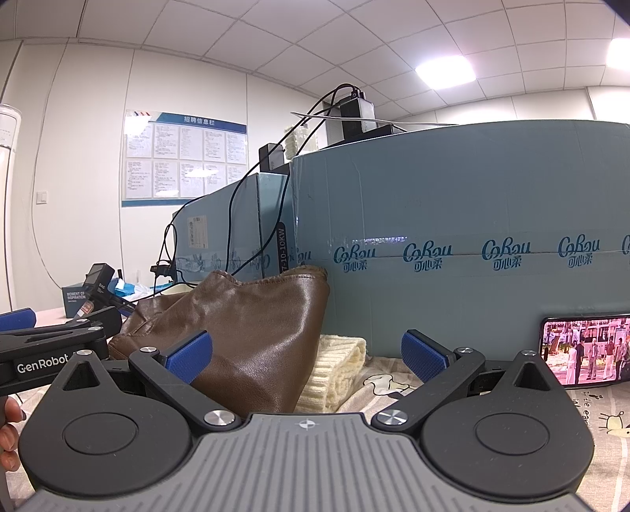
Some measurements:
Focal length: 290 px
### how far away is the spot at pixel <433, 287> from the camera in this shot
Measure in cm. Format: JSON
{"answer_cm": 29.4}

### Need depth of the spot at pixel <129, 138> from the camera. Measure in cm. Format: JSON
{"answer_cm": 182.2}

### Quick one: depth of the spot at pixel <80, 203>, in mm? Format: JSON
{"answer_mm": 1586}

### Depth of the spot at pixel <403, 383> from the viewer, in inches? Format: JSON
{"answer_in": 10.8}

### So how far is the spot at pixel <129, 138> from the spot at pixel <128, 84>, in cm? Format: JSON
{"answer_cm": 49.8}

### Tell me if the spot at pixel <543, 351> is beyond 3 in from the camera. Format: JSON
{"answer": true}

